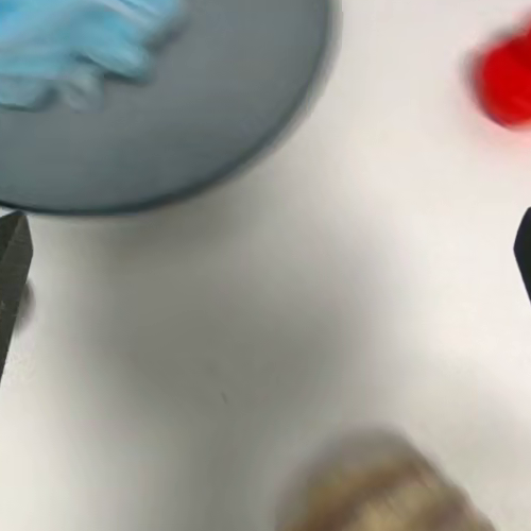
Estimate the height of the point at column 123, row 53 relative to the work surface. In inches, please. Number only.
1.5
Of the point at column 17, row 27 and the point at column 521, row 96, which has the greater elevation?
point at column 17, row 27
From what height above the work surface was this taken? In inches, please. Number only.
10.9
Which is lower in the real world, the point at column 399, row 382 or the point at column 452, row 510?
point at column 399, row 382
